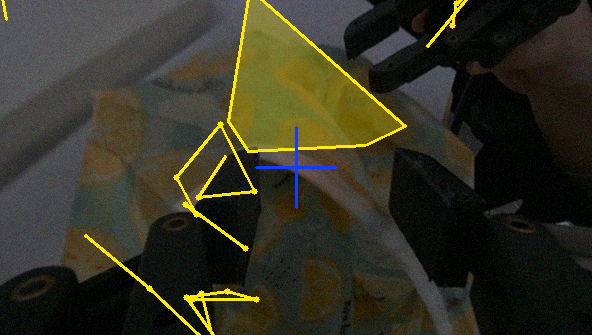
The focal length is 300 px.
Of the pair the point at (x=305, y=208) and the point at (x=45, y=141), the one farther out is the point at (x=45, y=141).
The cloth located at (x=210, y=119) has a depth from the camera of 183 mm.
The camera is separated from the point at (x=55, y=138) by 199 mm.
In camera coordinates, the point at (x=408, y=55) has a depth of 170 mm.
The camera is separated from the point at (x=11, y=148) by 178 mm.
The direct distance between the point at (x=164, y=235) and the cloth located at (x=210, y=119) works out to 125 mm.
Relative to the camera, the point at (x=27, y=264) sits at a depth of 166 mm.
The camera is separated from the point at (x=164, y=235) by 68 mm.
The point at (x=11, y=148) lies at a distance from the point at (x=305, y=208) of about 177 mm.
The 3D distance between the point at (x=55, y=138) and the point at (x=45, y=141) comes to 5 mm.
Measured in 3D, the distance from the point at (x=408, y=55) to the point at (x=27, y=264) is 241 mm.
